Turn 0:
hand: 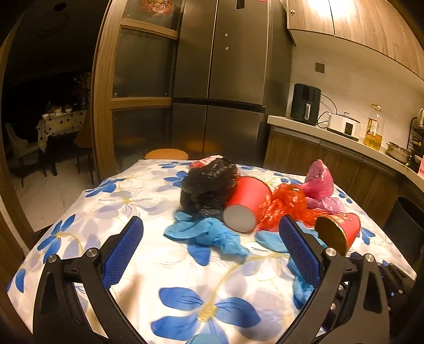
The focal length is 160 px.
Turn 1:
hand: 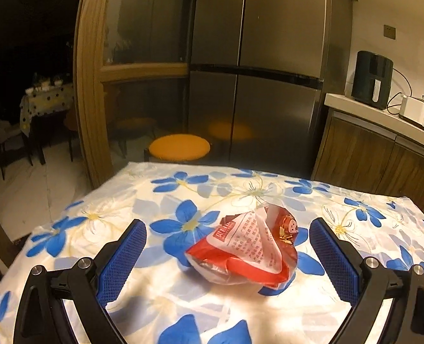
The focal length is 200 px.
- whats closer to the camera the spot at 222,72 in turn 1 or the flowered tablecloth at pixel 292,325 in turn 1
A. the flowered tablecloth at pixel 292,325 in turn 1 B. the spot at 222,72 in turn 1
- A
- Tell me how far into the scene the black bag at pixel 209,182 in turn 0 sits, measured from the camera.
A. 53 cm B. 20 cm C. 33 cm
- B
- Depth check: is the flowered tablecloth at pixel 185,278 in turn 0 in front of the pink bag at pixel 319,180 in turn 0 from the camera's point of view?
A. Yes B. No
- A
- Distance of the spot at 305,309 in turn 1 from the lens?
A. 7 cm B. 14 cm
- B
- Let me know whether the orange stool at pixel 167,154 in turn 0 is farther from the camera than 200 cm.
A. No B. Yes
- A
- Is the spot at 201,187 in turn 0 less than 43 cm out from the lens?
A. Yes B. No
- A
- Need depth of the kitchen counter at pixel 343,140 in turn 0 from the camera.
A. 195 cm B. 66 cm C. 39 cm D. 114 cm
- B
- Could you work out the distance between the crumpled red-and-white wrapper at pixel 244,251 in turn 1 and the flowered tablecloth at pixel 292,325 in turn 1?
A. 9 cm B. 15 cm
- A
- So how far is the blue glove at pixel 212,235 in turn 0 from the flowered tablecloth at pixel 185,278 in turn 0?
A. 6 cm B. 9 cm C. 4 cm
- A
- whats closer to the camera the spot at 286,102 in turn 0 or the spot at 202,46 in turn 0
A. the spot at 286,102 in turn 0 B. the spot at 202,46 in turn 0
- B
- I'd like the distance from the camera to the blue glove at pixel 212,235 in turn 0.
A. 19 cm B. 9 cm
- A
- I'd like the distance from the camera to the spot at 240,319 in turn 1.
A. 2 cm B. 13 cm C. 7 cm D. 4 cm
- B
